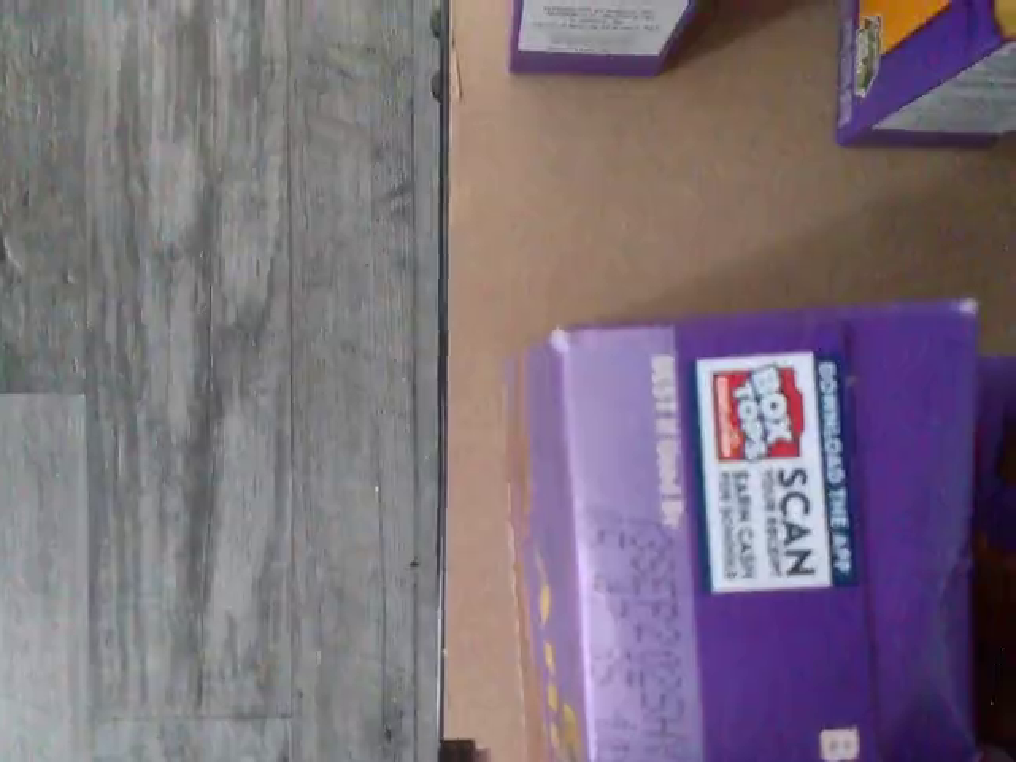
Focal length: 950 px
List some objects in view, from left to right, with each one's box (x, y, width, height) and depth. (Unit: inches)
1. purple cardboard box: [510, 0, 187, 76]; 10.5 in
2. purple cardboard box: [511, 302, 467, 460]; 4.0 in
3. purple cardboard box: [837, 0, 179, 144]; 9.9 in

